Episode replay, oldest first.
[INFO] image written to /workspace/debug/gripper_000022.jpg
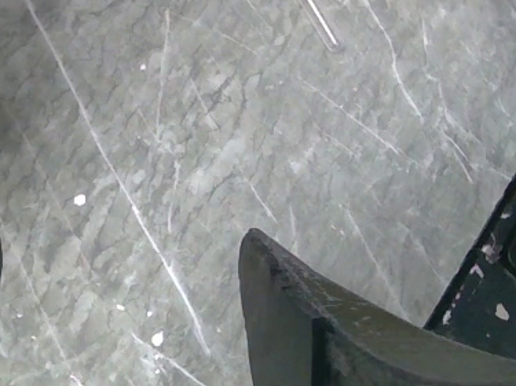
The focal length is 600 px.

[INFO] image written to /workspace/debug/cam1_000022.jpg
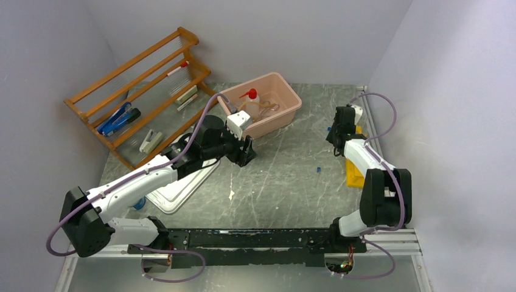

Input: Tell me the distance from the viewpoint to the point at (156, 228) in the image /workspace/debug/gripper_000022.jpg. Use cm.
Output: ~36.2 centimeters
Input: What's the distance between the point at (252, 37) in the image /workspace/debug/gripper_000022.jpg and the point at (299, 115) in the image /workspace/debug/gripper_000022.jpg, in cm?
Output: ~6.3 centimeters
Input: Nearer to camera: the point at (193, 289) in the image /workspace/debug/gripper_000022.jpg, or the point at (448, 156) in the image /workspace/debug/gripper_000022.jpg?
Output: the point at (193, 289) in the image /workspace/debug/gripper_000022.jpg
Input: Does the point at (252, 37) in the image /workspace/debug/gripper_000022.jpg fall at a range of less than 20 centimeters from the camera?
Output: no
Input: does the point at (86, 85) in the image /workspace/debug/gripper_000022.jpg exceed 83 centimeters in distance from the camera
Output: no
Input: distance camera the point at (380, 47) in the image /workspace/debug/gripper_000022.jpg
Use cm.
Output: ~45.1 centimeters
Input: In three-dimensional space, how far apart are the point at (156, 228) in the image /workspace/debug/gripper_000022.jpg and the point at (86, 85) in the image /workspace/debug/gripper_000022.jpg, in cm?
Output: ~10.1 centimeters
